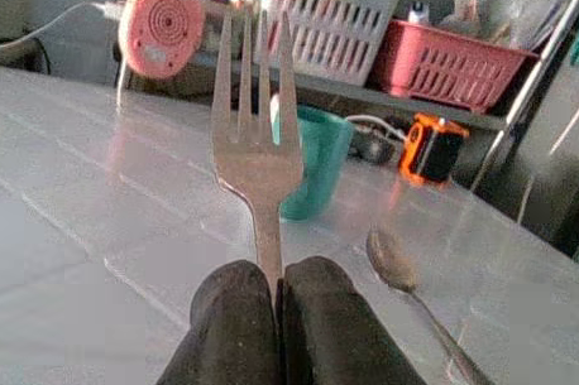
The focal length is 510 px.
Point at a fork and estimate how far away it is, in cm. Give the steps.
Position in the image: (261, 169)
Edges: (213, 157), (300, 149)
Size in the image = sqrt((300 - 213)**2 + (157 - 149)**2) = 87 px
Real size ~ 2.3 cm
Depth = focal length * real size / size in the image = 510 * 2.3 / 87 = 13.5 cm
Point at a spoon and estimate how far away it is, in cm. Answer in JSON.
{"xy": [391, 263], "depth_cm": 40.0}
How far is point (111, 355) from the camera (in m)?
0.25
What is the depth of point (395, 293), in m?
0.38
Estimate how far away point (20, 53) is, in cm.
98.7
